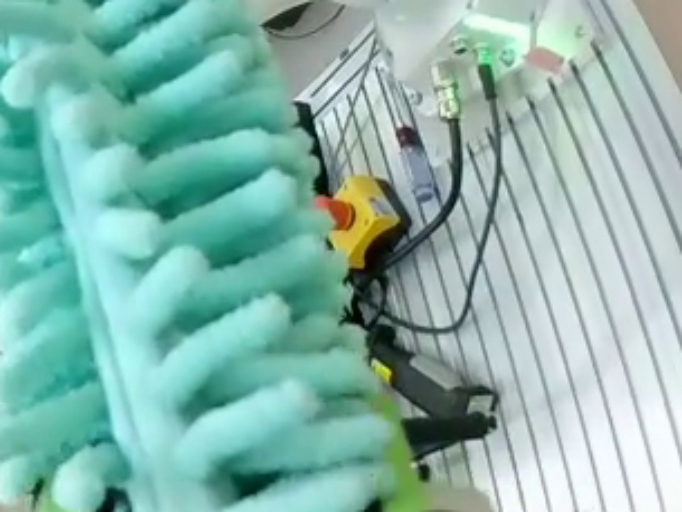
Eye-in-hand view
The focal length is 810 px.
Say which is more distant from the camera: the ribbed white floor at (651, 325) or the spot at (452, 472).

spot at (452, 472)

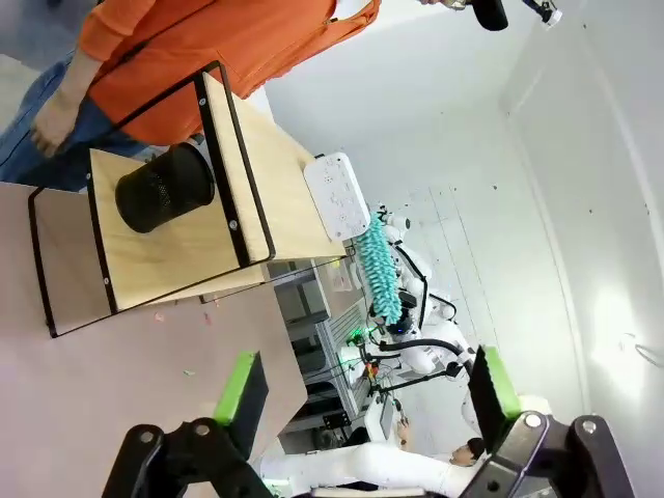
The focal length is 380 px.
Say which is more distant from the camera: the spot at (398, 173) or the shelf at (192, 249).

spot at (398, 173)

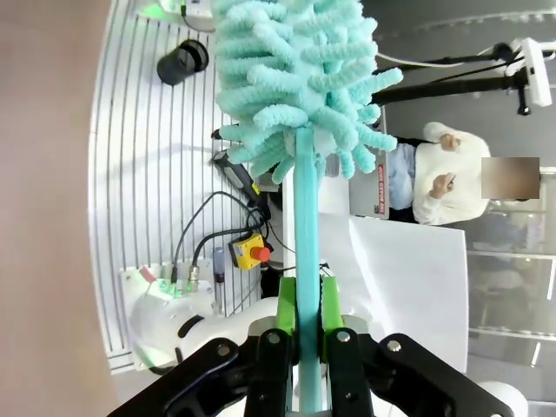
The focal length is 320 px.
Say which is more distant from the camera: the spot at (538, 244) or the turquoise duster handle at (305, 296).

spot at (538, 244)

